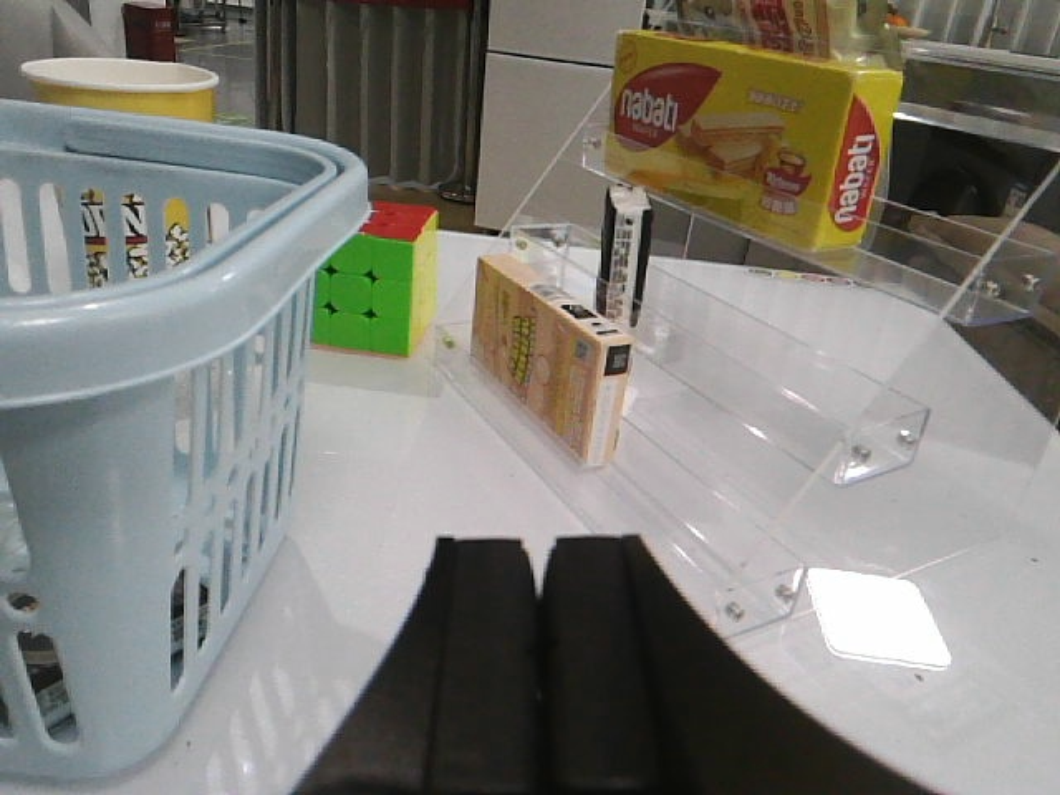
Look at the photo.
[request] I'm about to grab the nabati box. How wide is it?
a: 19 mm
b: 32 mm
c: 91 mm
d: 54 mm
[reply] c
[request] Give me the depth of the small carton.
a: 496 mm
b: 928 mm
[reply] a
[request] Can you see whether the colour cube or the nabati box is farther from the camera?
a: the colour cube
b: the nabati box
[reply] a
